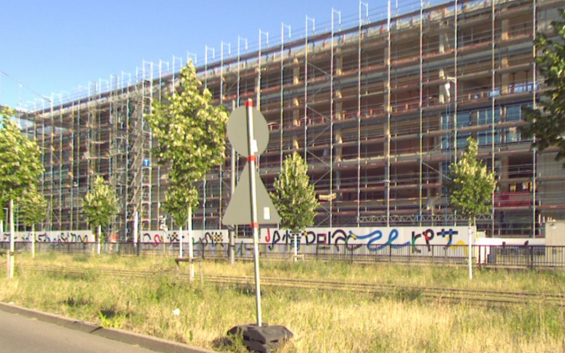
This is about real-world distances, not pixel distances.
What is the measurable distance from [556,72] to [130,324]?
7264 mm

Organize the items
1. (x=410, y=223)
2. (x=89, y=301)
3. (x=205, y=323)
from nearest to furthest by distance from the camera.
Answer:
(x=205, y=323)
(x=89, y=301)
(x=410, y=223)

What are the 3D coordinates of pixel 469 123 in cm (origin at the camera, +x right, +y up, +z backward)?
(1473, 398, -4886)

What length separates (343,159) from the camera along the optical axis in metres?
67.9

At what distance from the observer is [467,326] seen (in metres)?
8.98

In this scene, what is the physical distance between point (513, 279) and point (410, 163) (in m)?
29.8

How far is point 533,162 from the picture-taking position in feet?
170

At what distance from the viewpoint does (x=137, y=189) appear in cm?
7475

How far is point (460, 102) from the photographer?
158 feet

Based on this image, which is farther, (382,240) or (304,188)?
(382,240)

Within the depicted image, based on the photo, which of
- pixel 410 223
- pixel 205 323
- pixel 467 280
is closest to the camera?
pixel 205 323

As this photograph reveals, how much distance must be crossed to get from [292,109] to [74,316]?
168ft

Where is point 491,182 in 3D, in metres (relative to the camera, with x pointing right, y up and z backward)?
(8.94, -0.26, -26.39)

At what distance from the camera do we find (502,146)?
155ft

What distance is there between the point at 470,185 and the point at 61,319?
19929mm

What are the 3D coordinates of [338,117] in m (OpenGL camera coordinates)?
(5.22, 5.17, -58.37)

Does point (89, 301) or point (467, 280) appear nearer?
point (89, 301)

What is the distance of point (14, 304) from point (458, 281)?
15.6 m

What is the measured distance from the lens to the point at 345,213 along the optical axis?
181ft

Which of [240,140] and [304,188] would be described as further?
[304,188]

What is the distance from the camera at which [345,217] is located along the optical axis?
56.0 metres

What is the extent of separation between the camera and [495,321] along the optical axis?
9.31 meters

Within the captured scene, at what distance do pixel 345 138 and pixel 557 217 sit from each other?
970 inches
